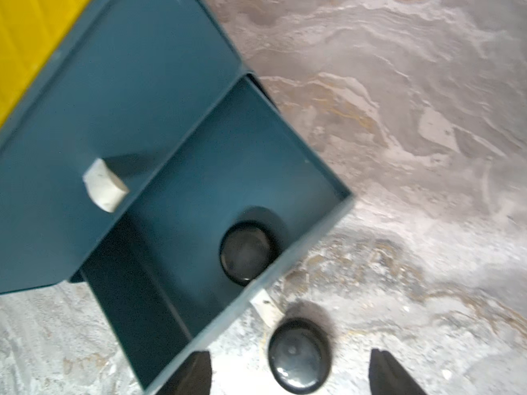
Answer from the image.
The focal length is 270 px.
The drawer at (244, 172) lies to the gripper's left.
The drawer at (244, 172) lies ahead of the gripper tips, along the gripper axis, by 16.1 cm.
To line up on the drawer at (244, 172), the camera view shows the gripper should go up.
